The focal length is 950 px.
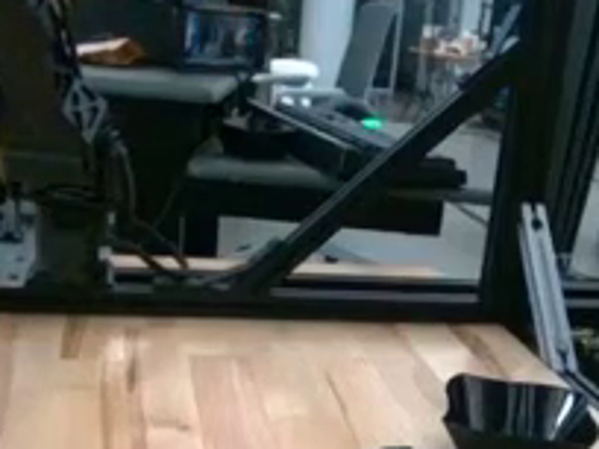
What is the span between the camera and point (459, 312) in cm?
81.7

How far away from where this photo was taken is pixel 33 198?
2.440ft

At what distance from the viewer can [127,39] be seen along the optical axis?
1239 mm

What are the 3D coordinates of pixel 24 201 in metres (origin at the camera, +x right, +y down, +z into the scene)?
(-0.229, -0.018, 0.815)

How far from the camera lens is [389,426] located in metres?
0.60

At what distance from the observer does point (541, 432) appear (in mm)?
551

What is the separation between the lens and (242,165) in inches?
46.29

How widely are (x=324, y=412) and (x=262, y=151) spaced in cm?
65.9

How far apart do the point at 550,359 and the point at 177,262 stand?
12.78 inches

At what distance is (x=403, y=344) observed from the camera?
0.75 metres

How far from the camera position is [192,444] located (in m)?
0.55

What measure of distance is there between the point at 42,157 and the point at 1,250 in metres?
0.14

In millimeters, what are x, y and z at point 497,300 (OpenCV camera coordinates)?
(172, 67, 817)

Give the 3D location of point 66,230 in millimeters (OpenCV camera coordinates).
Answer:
(-181, 6, 756)

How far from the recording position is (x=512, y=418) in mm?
558

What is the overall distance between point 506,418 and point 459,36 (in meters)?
3.61
